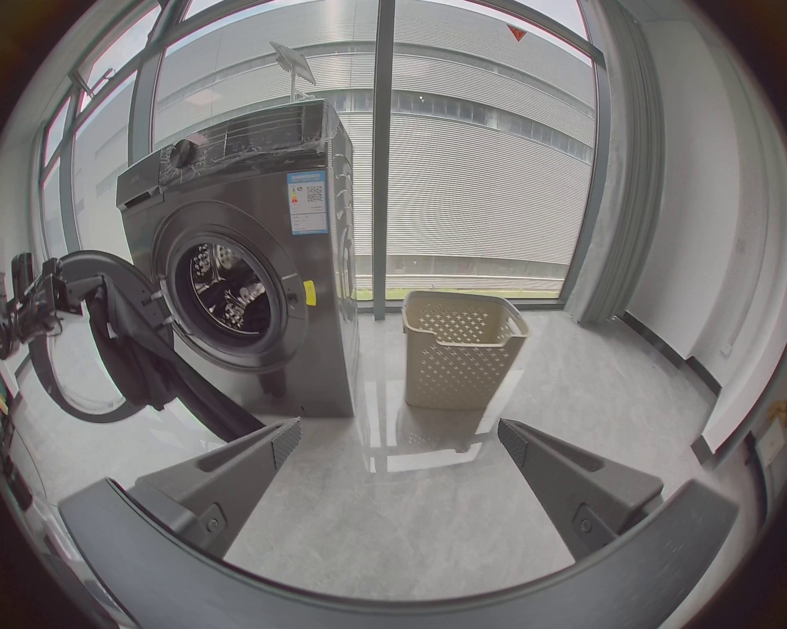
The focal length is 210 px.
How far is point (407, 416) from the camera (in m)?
0.688
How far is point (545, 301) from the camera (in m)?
1.386
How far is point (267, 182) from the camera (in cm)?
29.7
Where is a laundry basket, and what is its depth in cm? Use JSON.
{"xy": [465, 363], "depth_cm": 58.9}
